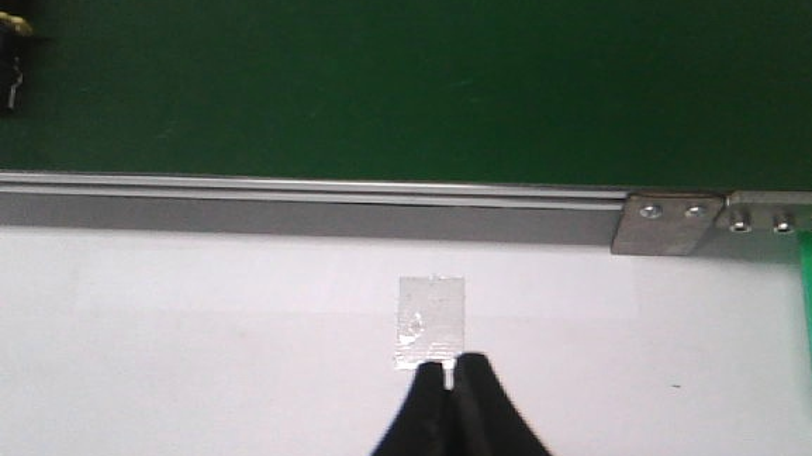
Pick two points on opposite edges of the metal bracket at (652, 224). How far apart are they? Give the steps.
Actual span ≈ 3.4 cm
Edge pixels: (619, 224), (712, 224)
Apparent span = 712 - 619 = 93 px
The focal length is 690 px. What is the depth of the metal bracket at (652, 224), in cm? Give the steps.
Distance = focal length · actual span / apparent span = 690 · 3.4 / 93 = 25.2 cm
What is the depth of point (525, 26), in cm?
27.2
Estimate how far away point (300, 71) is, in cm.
27.6
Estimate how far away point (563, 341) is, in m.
0.300
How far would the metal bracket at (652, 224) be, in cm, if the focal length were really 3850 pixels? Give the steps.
Distance = focal length · actual span / apparent span = 3850 · 3.4 / 93 = 140.8 cm
